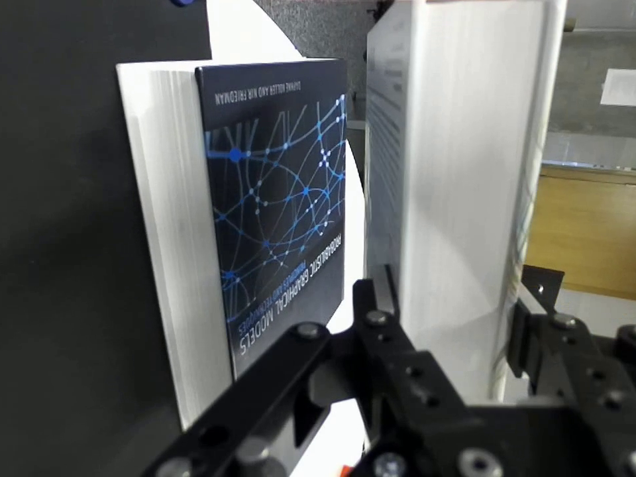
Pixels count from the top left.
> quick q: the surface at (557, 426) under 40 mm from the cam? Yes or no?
No
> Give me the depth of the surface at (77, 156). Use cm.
21.5 cm
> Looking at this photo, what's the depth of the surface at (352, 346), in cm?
12.4 cm
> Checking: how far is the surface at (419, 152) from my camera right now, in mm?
124 mm
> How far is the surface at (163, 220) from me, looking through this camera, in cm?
26.0 cm
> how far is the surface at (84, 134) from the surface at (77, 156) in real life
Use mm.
11 mm
